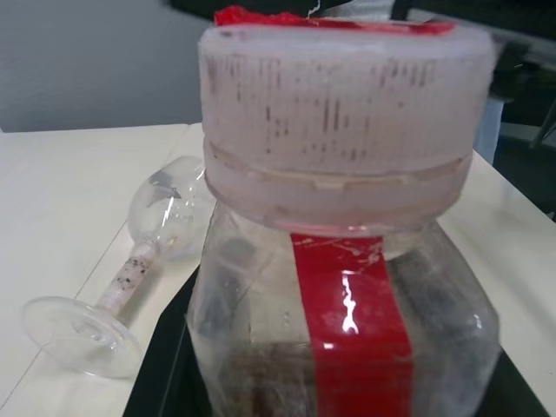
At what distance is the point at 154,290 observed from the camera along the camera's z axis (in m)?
0.267

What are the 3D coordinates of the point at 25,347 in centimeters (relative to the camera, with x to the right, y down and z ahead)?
(-17.3, 9.3, 23.2)

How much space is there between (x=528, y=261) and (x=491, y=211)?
69 mm

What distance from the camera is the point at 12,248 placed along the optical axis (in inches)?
13.20

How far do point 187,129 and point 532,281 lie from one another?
1.645 feet

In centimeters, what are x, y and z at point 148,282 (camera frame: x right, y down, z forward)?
(-10.5, 5.7, 27.5)

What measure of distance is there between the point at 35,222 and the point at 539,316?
465 millimetres

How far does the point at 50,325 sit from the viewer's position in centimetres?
22.7

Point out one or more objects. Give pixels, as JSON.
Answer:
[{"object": "wine glass", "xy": [165, 208]}]

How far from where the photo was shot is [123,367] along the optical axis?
21.4cm

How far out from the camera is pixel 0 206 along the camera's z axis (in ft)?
1.350

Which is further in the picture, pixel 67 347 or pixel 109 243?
pixel 109 243

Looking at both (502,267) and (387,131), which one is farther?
(502,267)

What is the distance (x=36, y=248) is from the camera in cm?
33.2

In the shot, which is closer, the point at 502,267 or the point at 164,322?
the point at 164,322

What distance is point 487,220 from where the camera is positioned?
31.2 cm

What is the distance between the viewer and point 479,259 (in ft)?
0.893

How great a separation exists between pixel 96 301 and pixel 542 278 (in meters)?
0.327
